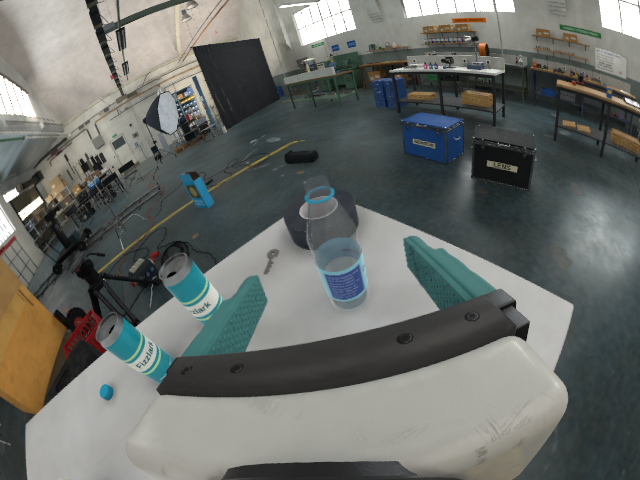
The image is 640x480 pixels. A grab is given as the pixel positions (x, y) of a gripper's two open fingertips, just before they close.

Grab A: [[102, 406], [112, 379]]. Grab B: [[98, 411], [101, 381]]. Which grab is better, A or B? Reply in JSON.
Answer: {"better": "A", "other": "misses"}

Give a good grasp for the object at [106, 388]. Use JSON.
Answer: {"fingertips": [[104, 404], [112, 382]]}

